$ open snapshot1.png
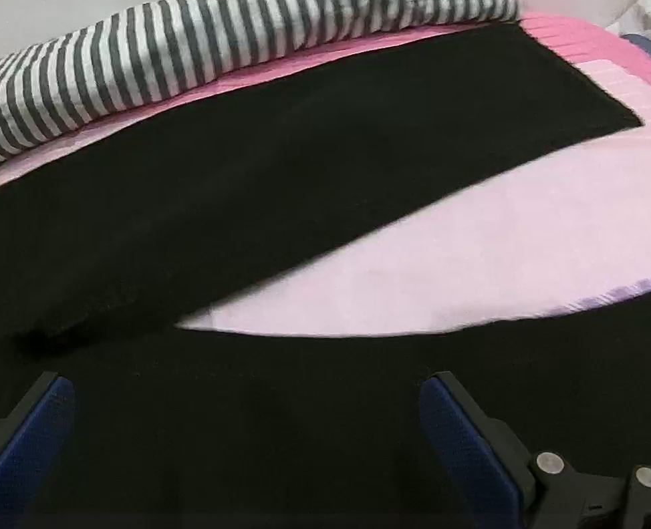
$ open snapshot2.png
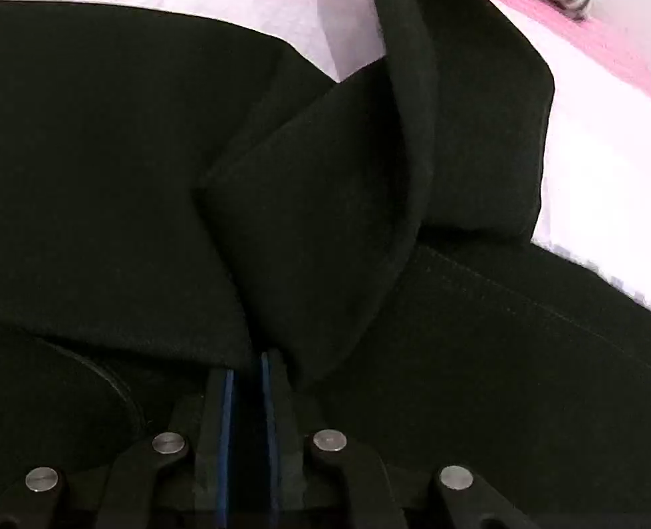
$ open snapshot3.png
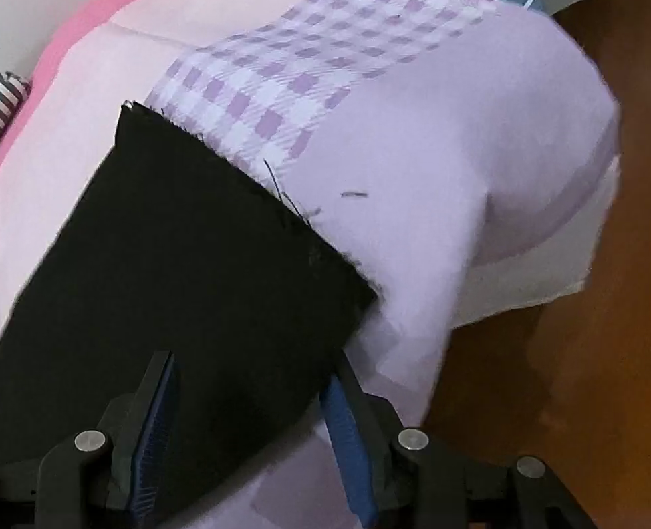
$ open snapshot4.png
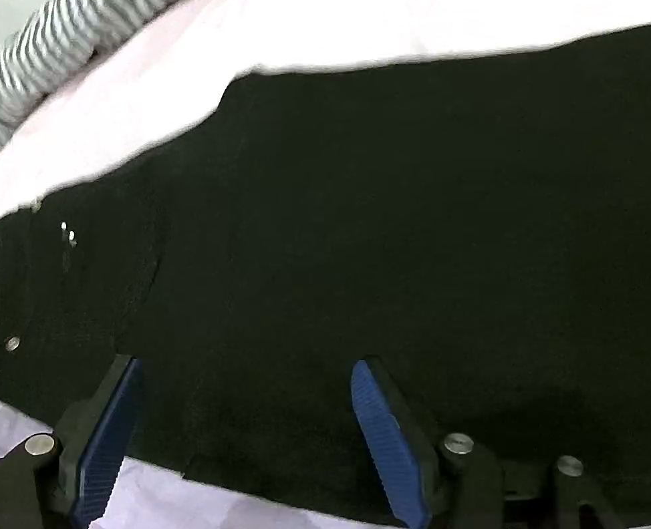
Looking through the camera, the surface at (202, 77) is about 29.1 cm away.
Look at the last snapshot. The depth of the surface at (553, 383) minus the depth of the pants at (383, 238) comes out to -4.8 cm.
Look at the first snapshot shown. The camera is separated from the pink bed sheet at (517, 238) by 23.0 cm.
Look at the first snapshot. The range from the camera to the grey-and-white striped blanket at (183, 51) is 30.9 cm.
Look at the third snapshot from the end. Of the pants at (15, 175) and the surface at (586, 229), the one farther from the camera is the surface at (586, 229).
